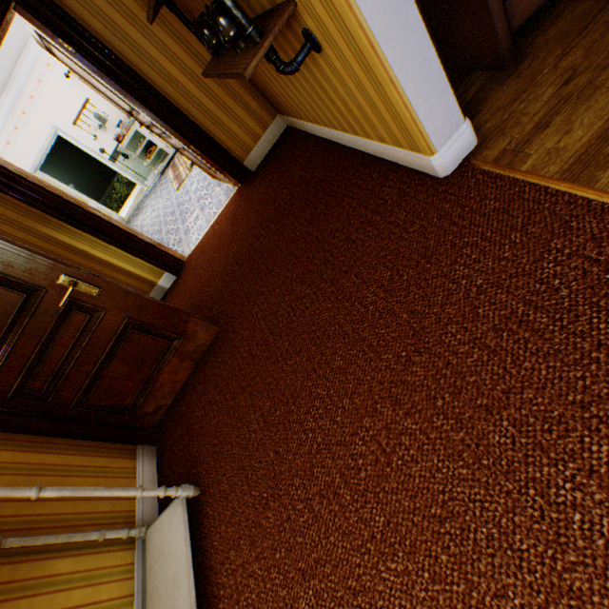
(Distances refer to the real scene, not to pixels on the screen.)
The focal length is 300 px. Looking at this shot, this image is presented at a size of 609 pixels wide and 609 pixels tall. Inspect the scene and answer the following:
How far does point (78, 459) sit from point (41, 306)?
113 cm

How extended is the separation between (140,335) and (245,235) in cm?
141

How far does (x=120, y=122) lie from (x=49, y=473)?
822 centimetres

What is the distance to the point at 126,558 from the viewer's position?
1.95m

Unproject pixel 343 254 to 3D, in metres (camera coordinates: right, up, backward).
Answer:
(0.26, 0.33, -2.04)

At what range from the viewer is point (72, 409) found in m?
2.41

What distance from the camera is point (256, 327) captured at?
2.38 metres

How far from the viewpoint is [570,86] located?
4.71ft

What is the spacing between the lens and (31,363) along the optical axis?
2131 millimetres

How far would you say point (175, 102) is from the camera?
3078 mm

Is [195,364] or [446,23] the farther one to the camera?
[195,364]

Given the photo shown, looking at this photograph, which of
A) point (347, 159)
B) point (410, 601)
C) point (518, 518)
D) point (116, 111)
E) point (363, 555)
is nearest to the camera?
point (518, 518)

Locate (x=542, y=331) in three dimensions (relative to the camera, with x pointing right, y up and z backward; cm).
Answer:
(88, -10, -113)

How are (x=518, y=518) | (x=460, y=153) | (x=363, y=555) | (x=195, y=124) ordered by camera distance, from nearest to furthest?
(x=518, y=518)
(x=363, y=555)
(x=460, y=153)
(x=195, y=124)

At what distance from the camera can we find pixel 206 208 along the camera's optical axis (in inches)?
174

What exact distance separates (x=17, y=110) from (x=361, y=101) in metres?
9.12

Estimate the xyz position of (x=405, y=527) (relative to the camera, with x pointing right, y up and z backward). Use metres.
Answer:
(0.39, -0.86, -1.18)

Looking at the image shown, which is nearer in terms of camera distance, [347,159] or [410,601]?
[410,601]

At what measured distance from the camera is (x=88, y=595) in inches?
67.5

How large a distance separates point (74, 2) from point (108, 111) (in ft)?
20.4

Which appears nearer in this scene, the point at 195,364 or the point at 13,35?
the point at 195,364

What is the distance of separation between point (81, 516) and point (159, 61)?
3762 mm

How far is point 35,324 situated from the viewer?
204cm
